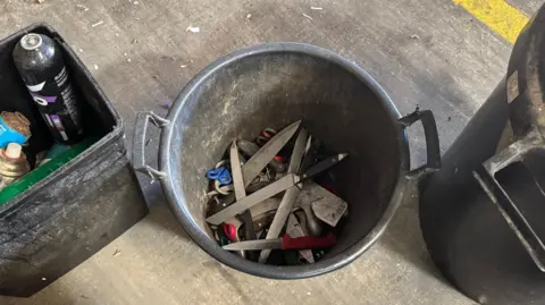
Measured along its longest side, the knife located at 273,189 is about 0.33 meters.
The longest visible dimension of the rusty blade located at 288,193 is 0.29 meters.
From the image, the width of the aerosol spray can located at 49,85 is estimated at 0.08 meters.
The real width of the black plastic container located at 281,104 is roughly 0.48 meters.
